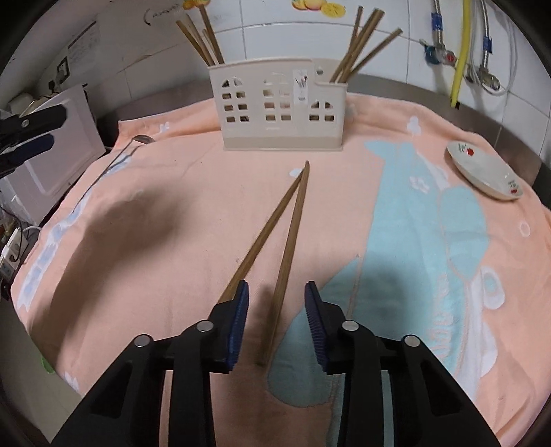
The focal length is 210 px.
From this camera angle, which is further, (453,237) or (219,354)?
(453,237)

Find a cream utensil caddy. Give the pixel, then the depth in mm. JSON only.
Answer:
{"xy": [281, 110], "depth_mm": 259}

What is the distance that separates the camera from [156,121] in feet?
1.332

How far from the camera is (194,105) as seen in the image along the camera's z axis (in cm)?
37.6

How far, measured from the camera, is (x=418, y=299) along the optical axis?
13.5 centimetres

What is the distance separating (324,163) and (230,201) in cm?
14.0

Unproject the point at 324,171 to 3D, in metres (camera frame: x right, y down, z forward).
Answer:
(0.064, -0.081, 0.261)

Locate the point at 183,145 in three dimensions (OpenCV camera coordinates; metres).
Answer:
(-0.176, -0.168, 0.354)

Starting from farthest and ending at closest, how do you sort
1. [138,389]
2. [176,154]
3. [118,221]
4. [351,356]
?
[176,154]
[118,221]
[351,356]
[138,389]

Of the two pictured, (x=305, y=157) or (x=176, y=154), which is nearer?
(x=305, y=157)

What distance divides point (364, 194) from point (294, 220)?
0.094 metres

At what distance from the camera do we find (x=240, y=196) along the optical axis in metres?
0.235

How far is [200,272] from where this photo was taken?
170 millimetres

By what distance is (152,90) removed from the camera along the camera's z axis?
37.2 centimetres

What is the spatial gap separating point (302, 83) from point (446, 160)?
296 millimetres

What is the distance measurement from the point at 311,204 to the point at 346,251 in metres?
0.067

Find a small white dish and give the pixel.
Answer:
(486, 175)

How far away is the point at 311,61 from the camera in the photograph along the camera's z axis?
19.9cm

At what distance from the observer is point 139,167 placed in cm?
30.9
